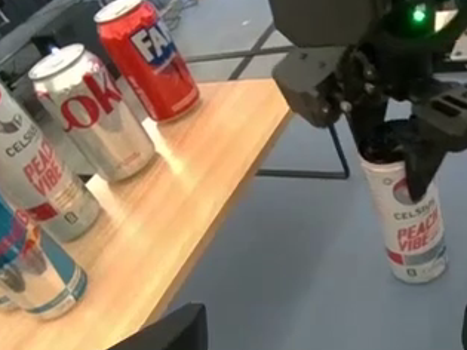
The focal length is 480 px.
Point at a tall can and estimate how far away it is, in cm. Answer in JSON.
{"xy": [76, 89], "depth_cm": 39.4}
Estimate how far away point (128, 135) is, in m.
0.44
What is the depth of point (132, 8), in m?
0.43
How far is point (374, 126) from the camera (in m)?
0.37
